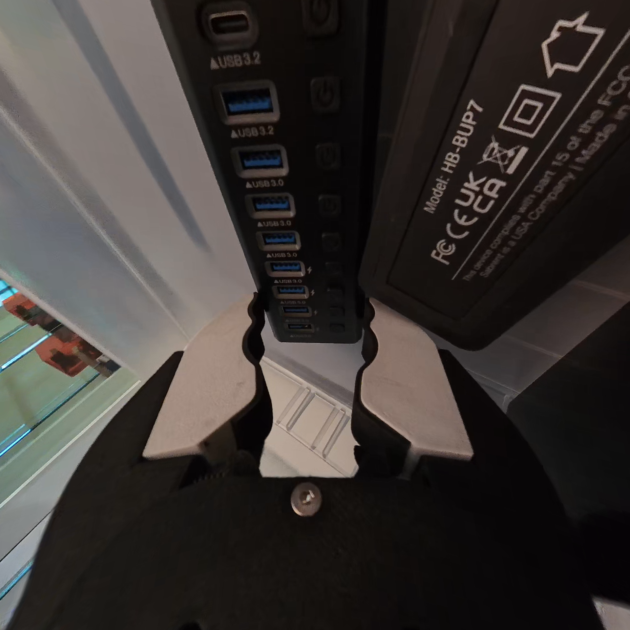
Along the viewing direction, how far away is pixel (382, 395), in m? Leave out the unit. 0.075
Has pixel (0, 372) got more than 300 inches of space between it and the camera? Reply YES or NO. NO
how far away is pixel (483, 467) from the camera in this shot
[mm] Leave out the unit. 58
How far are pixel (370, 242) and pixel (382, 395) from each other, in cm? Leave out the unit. 4.8
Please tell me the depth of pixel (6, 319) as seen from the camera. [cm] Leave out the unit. 420.4
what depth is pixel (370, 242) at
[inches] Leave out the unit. 3.4
